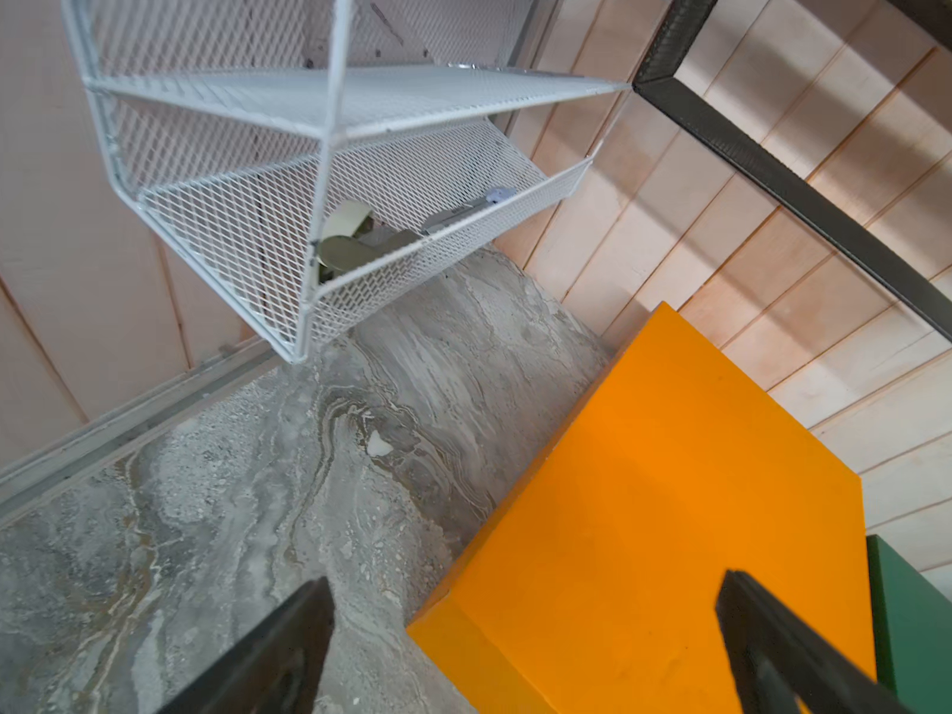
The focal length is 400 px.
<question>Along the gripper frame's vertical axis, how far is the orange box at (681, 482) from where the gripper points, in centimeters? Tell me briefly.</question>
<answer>Move 10.1 centimeters down.</answer>
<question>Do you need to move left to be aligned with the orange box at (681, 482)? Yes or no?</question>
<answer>No</answer>
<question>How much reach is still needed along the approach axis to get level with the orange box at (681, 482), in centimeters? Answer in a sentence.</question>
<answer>The along-axis distance from the fingertips to the orange box at (681, 482) works out to 14.7 centimeters.</answer>
